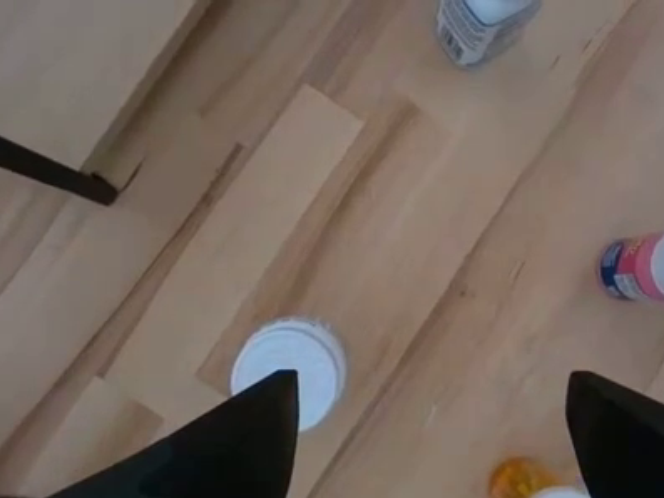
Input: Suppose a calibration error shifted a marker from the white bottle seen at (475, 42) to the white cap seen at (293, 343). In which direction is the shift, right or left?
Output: left
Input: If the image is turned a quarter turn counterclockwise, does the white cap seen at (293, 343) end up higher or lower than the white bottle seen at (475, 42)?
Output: lower
